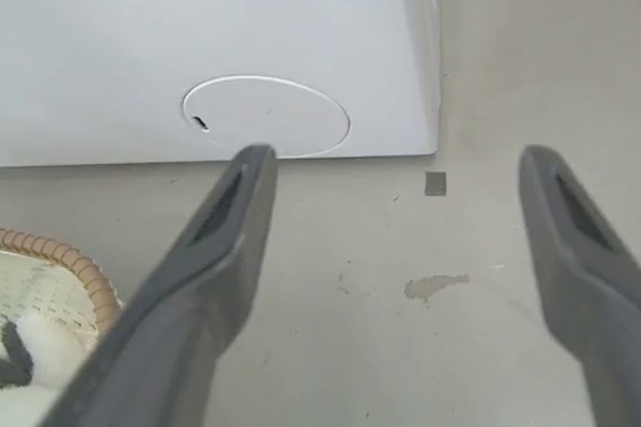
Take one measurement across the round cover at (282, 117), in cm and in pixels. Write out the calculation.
Real size ≈ 11.2 cm
Opposite edges: (183, 101), (350, 129)
Apparent size = √((350 - 183)² + (129 - 101)²) = 169 px
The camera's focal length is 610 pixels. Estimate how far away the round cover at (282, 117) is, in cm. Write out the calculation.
Distance from the camera = focal length · real size / apparent size = 610 · 11.2 / 169 = 40.4 cm
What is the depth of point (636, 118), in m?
0.477
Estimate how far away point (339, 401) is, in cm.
40.7
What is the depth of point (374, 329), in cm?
42.7
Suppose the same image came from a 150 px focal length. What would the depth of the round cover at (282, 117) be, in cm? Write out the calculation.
Distance from the camera = focal length · real size / apparent size = 150 · 11.2 / 169 = 9.9 cm
